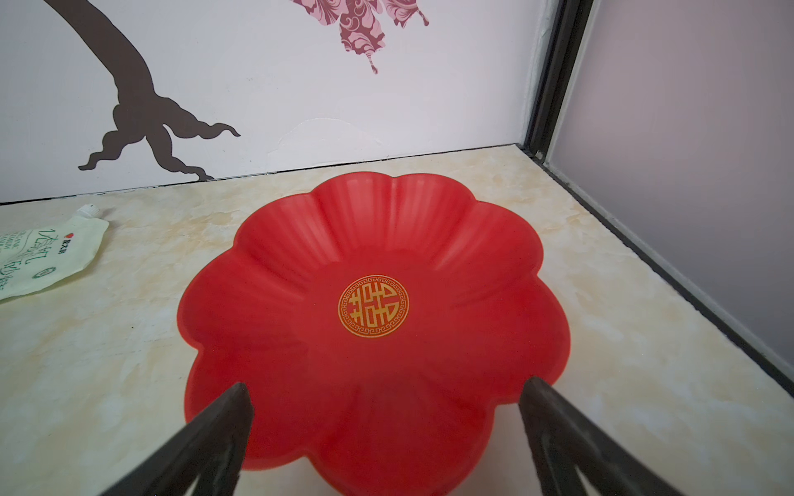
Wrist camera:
Prompt: How far past the fingertips, in the pointing direction, is the red fruit bowl at <376, 307>?
Response: about 12cm

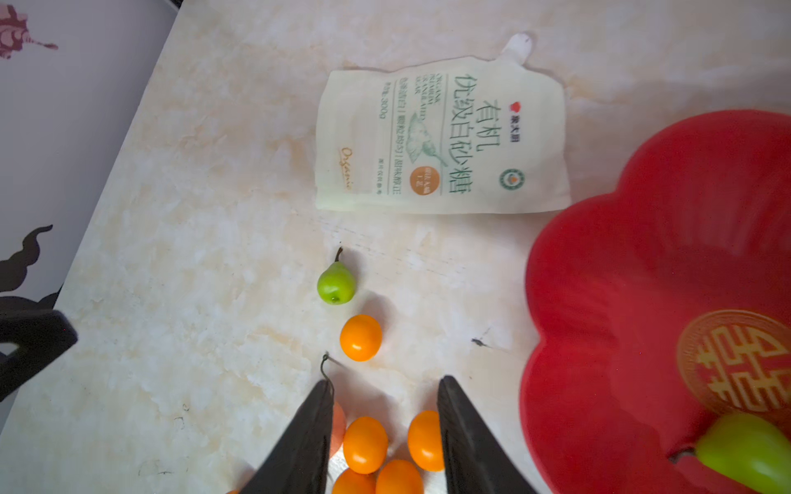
Prompt: How far past the fingertips, in the pointing direction, is the fruit bowl at <657, 282>?
Response: about 8cm

